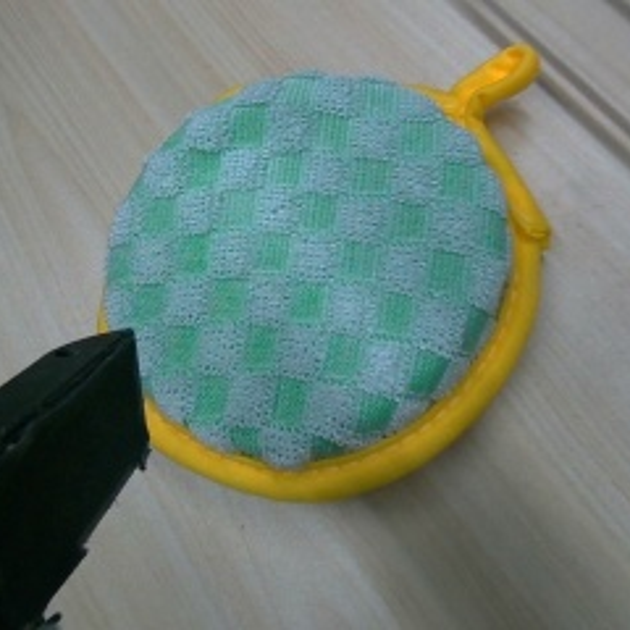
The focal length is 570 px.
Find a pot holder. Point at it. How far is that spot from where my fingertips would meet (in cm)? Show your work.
Where the fingertips would meet: at (414, 347), depth ≈ 11.2 cm
Pot holder: at (329, 229), depth ≈ 14.2 cm
Forward = object depth - fingertip depth = 14.2 - 11.2 = 3.0 cm
Right of the fingertips ≈ -1.9 cm
Down from the fingertips ≈ -2.8 cm
Straight-line distance = √(forward² + right² + down²) = √(3.0² + (-1.9)² + (-2.8)²) = 4.5 cm
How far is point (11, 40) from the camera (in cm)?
21.3
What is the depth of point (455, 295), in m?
0.135
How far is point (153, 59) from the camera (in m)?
0.202
